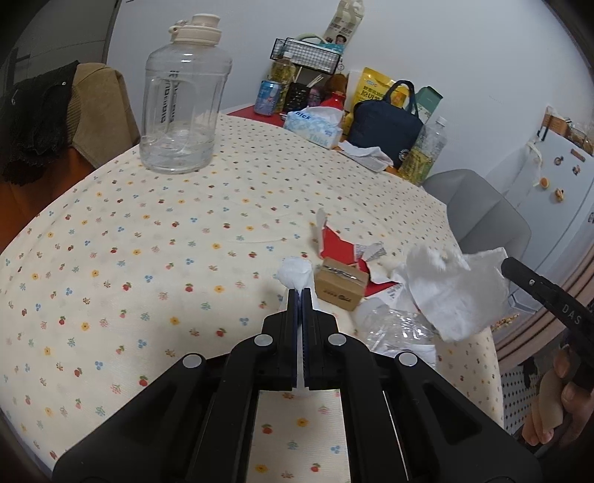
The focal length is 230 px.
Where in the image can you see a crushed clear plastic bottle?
[394, 327]

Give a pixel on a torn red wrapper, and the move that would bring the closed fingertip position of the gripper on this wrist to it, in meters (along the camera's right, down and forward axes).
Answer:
(338,249), offset (0.049, -0.021, 0.132)

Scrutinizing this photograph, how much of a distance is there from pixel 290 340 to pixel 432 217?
1.700 feet

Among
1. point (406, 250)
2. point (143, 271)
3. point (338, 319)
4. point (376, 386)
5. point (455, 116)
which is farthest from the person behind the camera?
point (455, 116)

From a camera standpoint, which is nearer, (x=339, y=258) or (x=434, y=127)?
(x=339, y=258)

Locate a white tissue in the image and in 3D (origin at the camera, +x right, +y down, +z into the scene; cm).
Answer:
[295,273], at (-0.1, 2.1, 13.4)

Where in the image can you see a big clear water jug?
(182,100)

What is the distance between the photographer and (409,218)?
418 millimetres

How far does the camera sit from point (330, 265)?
210 mm

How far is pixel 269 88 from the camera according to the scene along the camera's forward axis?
57.1 cm

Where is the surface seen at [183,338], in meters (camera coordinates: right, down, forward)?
(-0.083, 0.074, 0.141)

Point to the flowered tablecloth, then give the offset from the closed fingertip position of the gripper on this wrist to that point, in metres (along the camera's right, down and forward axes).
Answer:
(149,260), offset (-0.133, -0.014, 0.044)

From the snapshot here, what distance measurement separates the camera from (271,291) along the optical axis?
7.89 inches

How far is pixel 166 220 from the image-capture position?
0.704 ft

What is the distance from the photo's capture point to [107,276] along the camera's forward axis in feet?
0.48

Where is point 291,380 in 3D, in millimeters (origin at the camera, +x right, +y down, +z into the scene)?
(-2, 46, 64)

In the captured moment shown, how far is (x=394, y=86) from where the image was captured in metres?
0.56

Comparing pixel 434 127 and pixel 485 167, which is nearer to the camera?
pixel 434 127

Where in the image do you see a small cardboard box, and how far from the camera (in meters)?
[340, 288], 0.196 meters

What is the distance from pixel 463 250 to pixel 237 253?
2.475ft

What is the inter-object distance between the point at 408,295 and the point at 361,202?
206 mm

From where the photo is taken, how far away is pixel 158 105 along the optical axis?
0.696 feet

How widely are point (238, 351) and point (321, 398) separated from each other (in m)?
0.11
